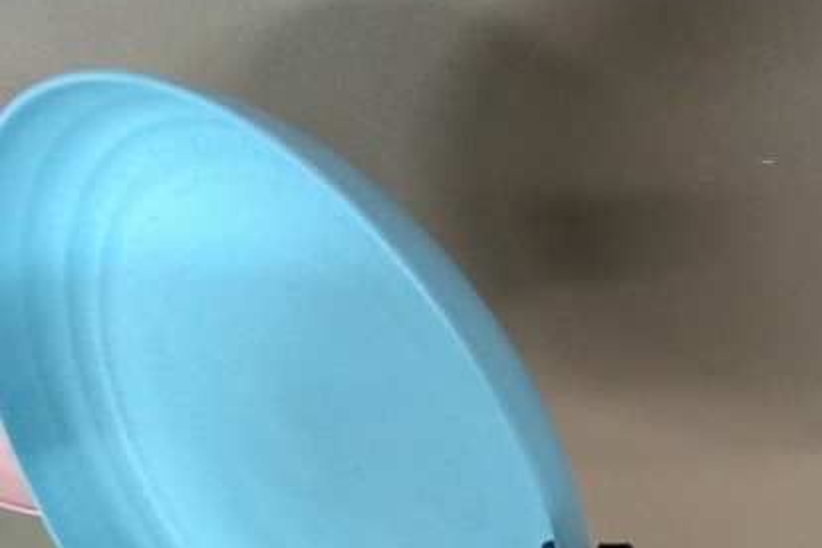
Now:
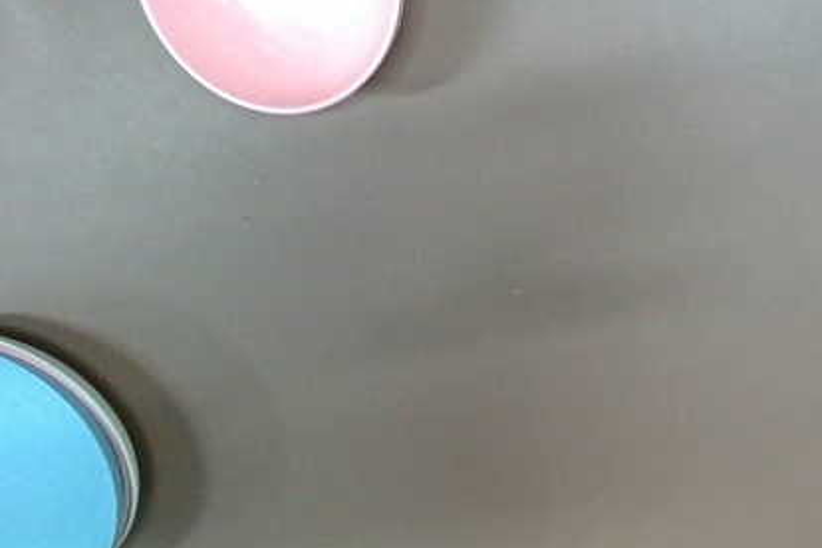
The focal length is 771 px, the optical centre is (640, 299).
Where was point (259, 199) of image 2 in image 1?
out of view
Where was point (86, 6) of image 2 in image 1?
out of view
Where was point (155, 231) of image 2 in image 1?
[145, 0]
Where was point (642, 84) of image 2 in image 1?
out of view
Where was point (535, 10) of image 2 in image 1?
out of view
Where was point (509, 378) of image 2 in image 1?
[721, 302]
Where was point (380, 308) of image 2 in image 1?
[512, 165]
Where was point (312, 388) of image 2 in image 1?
hidden
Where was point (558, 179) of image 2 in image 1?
out of view
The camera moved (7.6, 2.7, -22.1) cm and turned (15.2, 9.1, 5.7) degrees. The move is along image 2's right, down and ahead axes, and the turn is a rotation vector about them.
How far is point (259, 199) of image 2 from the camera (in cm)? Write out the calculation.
Match in image 1: out of view, so can't triangulate
Depth by eye ≈ 47.9 cm
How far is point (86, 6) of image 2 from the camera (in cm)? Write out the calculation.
Match in image 1: out of view, so can't triangulate
Depth by eye ≈ 44.4 cm
